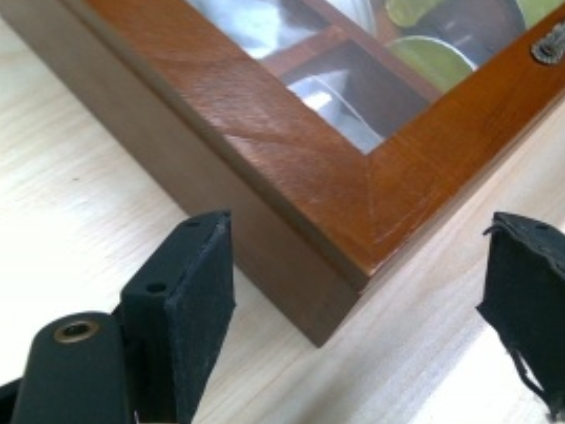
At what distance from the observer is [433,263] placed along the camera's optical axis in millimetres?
165

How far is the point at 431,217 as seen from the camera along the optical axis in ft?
0.365

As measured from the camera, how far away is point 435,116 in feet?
0.413

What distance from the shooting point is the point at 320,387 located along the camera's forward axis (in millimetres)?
139

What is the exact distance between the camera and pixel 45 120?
179 millimetres

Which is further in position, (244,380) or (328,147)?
(244,380)

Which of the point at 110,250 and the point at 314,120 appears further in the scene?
the point at 110,250

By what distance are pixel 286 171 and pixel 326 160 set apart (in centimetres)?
1.1

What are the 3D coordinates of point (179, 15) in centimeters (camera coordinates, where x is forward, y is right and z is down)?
(13.3, -2.9, -5.5)

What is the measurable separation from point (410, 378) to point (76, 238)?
0.389ft

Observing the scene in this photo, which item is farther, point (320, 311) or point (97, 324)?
point (320, 311)

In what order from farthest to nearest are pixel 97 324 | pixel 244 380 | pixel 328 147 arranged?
pixel 244 380
pixel 328 147
pixel 97 324

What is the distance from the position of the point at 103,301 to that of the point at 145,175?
0.161ft

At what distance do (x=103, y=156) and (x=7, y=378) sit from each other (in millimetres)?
80

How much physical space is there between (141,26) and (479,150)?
0.324ft

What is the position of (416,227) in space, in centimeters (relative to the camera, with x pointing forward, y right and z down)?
(10.8, 3.3, 0.4)

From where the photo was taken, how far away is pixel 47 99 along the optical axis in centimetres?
18.4

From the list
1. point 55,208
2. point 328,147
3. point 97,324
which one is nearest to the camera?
point 97,324

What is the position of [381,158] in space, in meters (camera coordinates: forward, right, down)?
(0.116, 0.026, -0.014)

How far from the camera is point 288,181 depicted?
109 mm

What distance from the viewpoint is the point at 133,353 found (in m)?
0.067

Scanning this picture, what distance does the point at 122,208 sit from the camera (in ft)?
0.536

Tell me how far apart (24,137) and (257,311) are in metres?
0.107
